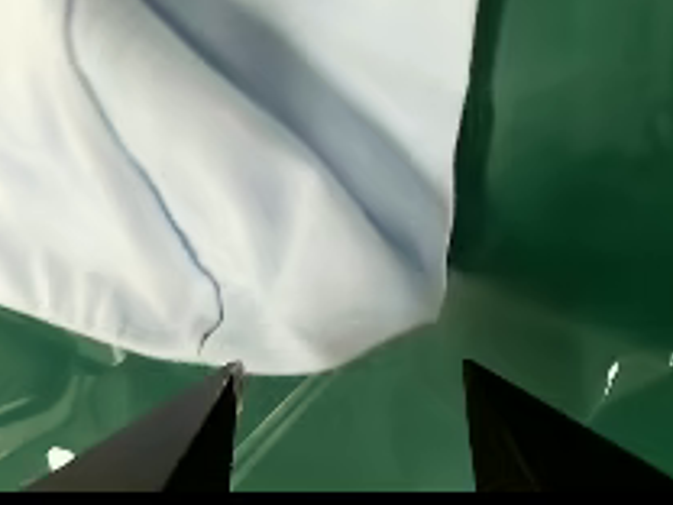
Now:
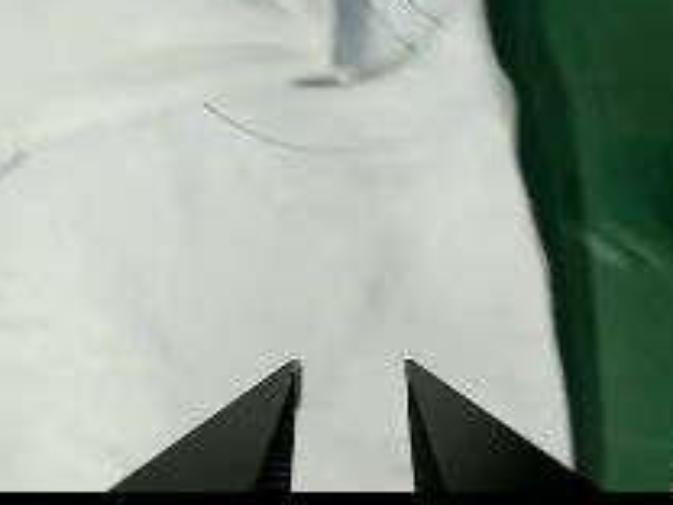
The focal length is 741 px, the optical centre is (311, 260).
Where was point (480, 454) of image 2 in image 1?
on the gripper
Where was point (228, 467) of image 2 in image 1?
on the gripper
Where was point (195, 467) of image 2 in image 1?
on the gripper
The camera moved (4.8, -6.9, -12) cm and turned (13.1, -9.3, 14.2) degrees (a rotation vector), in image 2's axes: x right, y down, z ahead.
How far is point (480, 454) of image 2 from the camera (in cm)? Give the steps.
Same point in image 1: it moves with the camera, so can't triangulate
Depth ≈ 11.5 cm
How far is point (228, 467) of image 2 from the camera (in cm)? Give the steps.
Same point in image 1: it moves with the camera, so can't triangulate
Depth ≈ 11.3 cm
